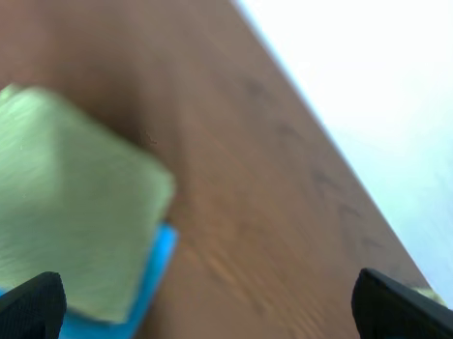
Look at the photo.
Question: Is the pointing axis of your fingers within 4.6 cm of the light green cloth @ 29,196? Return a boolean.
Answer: false

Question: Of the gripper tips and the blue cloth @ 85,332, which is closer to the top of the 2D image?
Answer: the gripper tips

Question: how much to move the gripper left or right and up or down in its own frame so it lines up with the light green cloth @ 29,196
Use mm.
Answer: left: 108 mm; down: 27 mm

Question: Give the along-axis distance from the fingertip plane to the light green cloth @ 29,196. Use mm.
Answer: approx. 99 mm

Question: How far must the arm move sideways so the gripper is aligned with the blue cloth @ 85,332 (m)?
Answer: left: 0.083 m

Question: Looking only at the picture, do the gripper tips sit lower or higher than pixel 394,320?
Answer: higher

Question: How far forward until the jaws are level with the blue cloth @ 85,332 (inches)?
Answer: approx. 3.1 in

